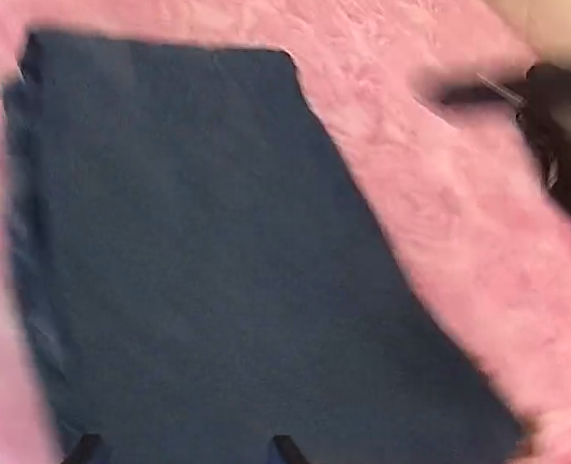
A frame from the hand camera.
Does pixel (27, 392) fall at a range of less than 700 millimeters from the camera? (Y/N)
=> Y
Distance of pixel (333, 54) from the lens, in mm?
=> 657 millimeters
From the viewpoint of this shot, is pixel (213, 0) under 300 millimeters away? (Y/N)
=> N
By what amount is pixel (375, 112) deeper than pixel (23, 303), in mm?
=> 321 millimeters
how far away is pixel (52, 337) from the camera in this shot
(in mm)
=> 300 millimeters
